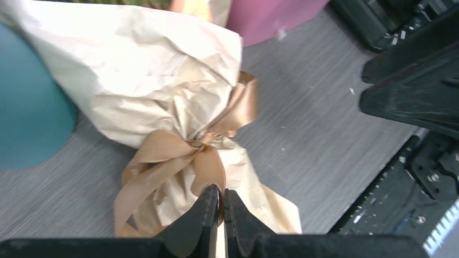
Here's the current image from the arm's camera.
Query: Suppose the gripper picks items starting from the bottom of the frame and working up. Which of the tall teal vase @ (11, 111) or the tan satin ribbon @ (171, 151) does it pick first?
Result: the tan satin ribbon
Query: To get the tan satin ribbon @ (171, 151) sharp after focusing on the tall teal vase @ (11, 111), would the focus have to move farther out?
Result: yes
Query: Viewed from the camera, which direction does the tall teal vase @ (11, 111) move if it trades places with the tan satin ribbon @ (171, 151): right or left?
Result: right
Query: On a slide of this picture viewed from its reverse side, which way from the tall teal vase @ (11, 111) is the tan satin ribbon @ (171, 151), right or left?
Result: left
